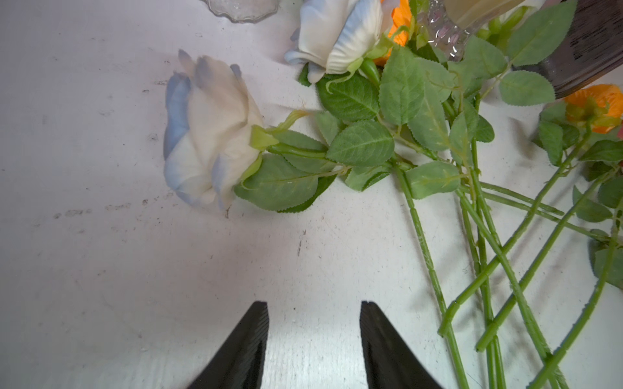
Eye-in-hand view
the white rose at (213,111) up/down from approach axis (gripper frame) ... Up 74 mm
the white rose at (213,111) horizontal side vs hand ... Left
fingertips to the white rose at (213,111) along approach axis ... 41 mm
